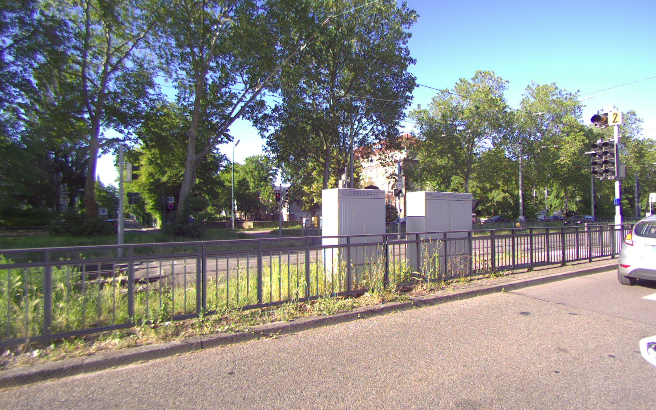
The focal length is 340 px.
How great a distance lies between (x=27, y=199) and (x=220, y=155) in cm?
1931

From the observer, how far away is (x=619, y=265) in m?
6.58

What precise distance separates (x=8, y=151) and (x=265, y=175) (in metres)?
46.6

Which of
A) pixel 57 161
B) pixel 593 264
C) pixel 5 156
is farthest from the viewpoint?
pixel 57 161

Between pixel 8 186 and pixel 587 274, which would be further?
pixel 8 186

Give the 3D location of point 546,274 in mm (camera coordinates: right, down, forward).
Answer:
(4526, 1350, 7043)

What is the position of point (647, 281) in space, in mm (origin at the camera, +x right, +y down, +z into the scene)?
(6403, 1435, 6785)

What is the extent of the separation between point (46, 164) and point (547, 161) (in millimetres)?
59025

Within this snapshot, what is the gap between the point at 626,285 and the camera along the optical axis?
21.4ft

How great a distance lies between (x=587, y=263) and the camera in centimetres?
822

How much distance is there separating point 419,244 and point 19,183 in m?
35.3

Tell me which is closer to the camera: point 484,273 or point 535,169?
point 484,273

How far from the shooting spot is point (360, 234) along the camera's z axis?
210 inches

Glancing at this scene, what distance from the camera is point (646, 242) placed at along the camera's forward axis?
6.36 m

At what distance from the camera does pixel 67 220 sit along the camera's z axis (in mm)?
20335

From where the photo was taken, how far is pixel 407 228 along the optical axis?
666 cm

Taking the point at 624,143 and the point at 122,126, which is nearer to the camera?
the point at 122,126

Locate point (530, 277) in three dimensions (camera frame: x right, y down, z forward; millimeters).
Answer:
(4010, 1356, 6735)

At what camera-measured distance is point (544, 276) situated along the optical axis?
6.98 meters

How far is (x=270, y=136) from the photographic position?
24626 millimetres

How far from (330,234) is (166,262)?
6.18 m

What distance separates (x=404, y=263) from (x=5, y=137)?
114ft

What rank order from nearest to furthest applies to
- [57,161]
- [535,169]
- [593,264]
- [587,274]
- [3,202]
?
[587,274]
[593,264]
[3,202]
[57,161]
[535,169]
